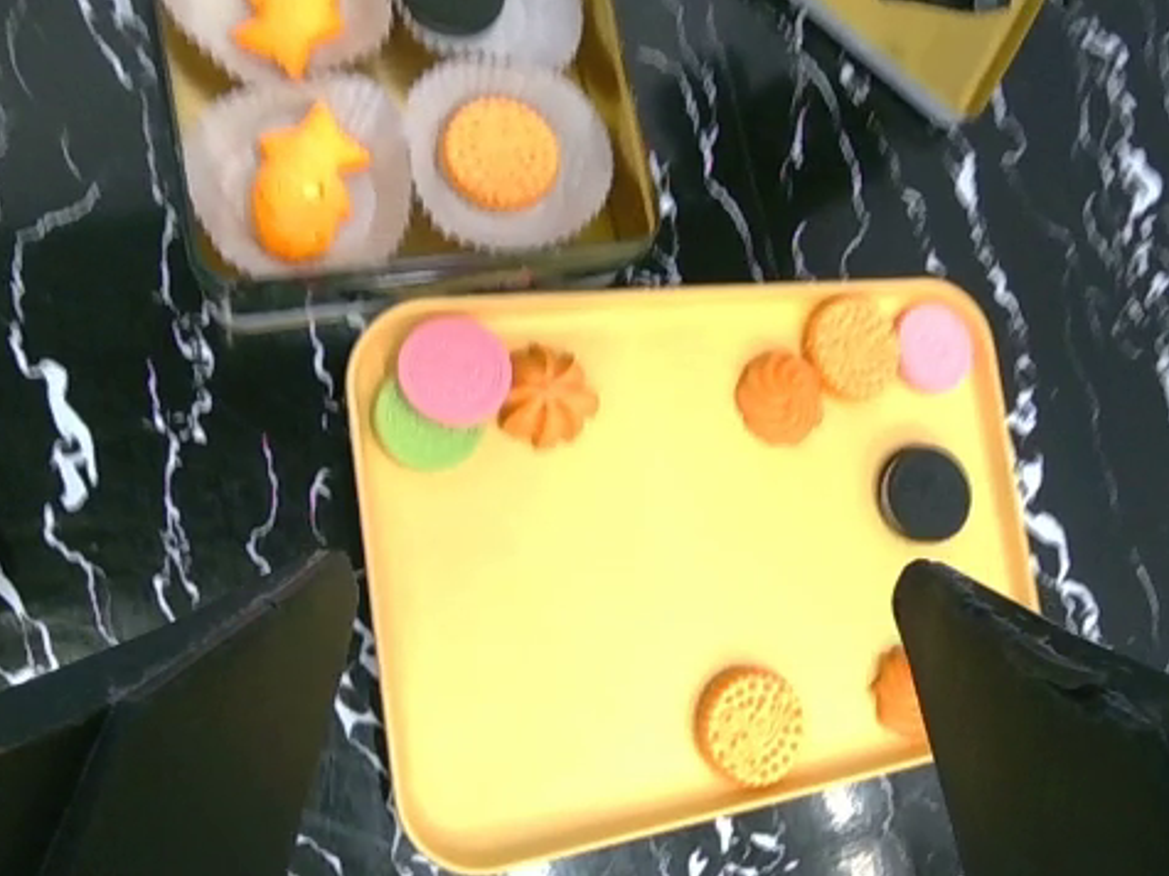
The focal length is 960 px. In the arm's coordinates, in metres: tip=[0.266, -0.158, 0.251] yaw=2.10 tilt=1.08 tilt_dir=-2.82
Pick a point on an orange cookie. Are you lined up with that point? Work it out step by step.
Orange cookie: pixel (746, 717)
Spot straight below the gripper: (410, 606)
Error right in the image ≈ 0.138 m
Error up in the image ≈ -0.044 m
Image right, in the arm's axes = (cos(yaw), sin(yaw)) = (cos(2.10), sin(2.10)) = (-0.505, 0.863)
Image up, in the arm's axes = (-sin(yaw), cos(yaw)) = (-0.863, -0.505)
Move = error right * image right + error up * image up = 0.138 * (-0.505, 0.863) + (-0.044) * (-0.863, -0.505) = (-0.032, 0.141) m
New position = tip + move = (0.266, -0.158) + (-0.032, 0.141) = (0.234, -0.017) m
Length of the move = sqrt((-0.032)^2 + 0.141^2) = 0.145 m
Lined up (within 0.02 m)? 0.145 >= 0.02, so no
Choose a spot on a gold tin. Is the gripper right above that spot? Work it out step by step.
Gold tin: pixel (205, 79)
Spot straight below the gripper: (410, 606)
Error right in the image ≈ -0.089 m
Error up in the image ≈ 0.197 m
Image right, in the arm's axes = (cos(yaw), sin(yaw)) = (cos(2.10), sin(2.10)) = (-0.505, 0.863)
Image up, in the arm's axes = (-sin(yaw), cos(yaw)) = (-0.863, -0.505)
Move = error right * image right + error up * image up = -0.089 * (-0.505, 0.863) + 0.197 * (-0.863, -0.505) = (-0.125, -0.176) m
New position = tip + move = (0.266, -0.158) + (-0.125, -0.176) = (0.141, -0.334) m
Length of the move = sqrt((-0.125)^2 + (-0.176)^2) = 0.216 m
Lined up (within 0.02 m)? 0.216 >= 0.02, so no
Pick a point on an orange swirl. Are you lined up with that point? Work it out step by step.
Orange swirl: pixel (778, 385)
Spot straight below the gripper: (410, 606)
Error right in the image ≈ 0.153 m
Error up in the image ≈ 0.099 m
Image right, in the arm's axes = (cos(yaw), sin(yaw)) = (cos(2.10), sin(2.10)) = (-0.505, 0.863)
Image up, in the arm's axes = (-sin(yaw), cos(yaw)) = (-0.863, -0.505)
Move = error right * image right + error up * image up = 0.153 * (-0.505, 0.863) + 0.099 * (-0.863, -0.505) = (-0.163, 0.082) m
New position = tip + move = (0.266, -0.158) + (-0.163, 0.082) = (0.103, -0.076) m
Length of the move = sqrt((-0.163)^2 + 0.082^2) = 0.182 m
Lined up (within 0.02 m)? 0.182 >= 0.02, so no
